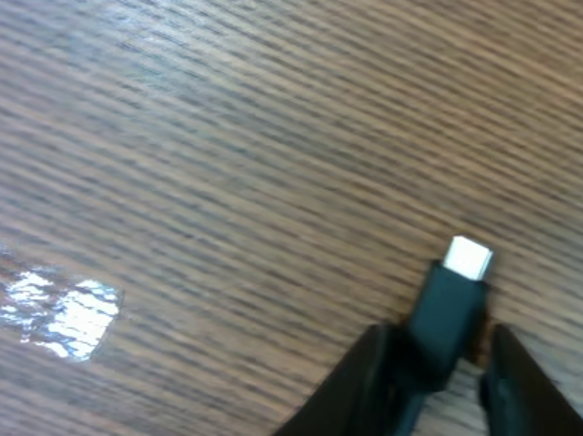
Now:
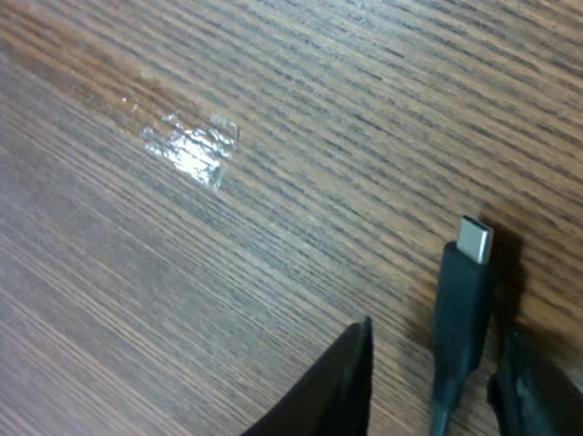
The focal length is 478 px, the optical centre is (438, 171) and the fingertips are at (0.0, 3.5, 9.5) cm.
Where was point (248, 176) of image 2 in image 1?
[134, 344]
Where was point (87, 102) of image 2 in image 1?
out of view
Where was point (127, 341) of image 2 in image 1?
out of view
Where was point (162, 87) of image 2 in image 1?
[6, 250]
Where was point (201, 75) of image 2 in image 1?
[68, 235]
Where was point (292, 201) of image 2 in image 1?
[194, 366]
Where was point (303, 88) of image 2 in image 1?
[207, 247]
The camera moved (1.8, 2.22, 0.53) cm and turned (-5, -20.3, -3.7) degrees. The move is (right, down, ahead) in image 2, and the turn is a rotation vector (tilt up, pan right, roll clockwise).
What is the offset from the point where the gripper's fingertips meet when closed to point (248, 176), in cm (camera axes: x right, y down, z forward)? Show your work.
Match in image 1: (134, 344)
Lens distortion: small
Without the rotation = (134, 344) rotated by (5, 20.3, 3.7) degrees = (332, 266)
Shift in y = 266 - 176 = 90 px
Pixels from centre = 266 - 171 = 95 px
Depth = (focal length · move down - pixels from centre · move ahead) / shift = (478 · 2.22 - 95 · 0.53) / 90 = (1061.16 - 50.35) / 90 = 1010.81 / 90 = 11.2 cm
Right of the camera = (x - centre x) · depth / focal length = (248 - 438) · 11.2 / 478 = -4.5 cm
Down from the camera = (y - centre y) · depth / focal length = (176 - 171) · 11.2 / 478 = 0.1 cm
From the fingertips = (right, down, depth) - fingertips = (-4.5, 0.1, 11.2) - (0.0, 3.5, 9.5) = (-4.5, -3.4, 1.7) cm
If I closed now, would that point be between the fingertips? no
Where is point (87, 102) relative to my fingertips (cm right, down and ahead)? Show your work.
Match in image 1: out of view, so can't triangulate
Depth by eye ≈ 12.3 cm
Right of the camera ≈ -9.2 cm
Down from the camera ≈ -1.8 cm
From the fingertips = (right, down, depth) - fingertips = (-9.2, -1.8, 12.3) - (0.0, 3.5, 9.5) = (-9.2, -5.3, 2.8) cm
If I closed now, would that point be between the fingertips? no
